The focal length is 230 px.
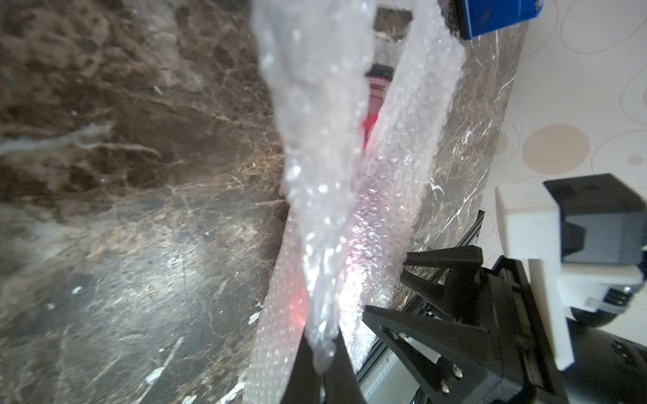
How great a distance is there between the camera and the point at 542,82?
18.53 inches

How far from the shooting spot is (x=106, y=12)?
83 mm

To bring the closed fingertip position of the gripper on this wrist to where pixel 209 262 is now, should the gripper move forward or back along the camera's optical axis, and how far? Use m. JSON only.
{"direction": "forward", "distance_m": 0.042}

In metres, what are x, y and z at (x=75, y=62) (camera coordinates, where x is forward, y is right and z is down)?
(0.081, -0.088, -0.047)

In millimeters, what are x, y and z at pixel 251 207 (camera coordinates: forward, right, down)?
(146, -45, 3)

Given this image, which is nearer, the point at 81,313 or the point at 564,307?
the point at 81,313

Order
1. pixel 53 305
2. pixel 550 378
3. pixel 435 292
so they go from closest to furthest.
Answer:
pixel 53 305 < pixel 550 378 < pixel 435 292

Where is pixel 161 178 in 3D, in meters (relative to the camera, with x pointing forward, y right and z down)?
(0.109, -0.077, -0.011)

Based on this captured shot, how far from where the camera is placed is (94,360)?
112 mm

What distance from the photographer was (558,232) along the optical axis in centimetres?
10.3

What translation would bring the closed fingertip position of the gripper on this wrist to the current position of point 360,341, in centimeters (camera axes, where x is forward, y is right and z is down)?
(8.8, 3.2, 5.5)

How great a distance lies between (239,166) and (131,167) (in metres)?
0.049

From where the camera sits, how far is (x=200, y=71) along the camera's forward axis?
4.21 inches

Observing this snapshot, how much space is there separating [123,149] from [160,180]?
18mm

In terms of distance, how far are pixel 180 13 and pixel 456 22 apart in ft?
0.940

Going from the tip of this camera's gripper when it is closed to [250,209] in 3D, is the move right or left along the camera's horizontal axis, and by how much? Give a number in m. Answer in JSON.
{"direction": "left", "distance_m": 0.045}

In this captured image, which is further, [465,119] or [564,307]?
[465,119]

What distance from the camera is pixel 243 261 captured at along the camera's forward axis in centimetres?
15.4

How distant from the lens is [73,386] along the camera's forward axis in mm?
109

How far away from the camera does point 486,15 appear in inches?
9.36

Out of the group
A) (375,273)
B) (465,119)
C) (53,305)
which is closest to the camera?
(53,305)

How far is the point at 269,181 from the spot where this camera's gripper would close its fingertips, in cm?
8.9

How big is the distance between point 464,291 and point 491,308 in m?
0.043

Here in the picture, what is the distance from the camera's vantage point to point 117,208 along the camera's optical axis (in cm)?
10.1

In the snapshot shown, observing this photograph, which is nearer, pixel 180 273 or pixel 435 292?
pixel 180 273

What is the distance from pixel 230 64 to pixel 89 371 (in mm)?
160

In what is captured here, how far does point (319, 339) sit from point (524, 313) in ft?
0.484
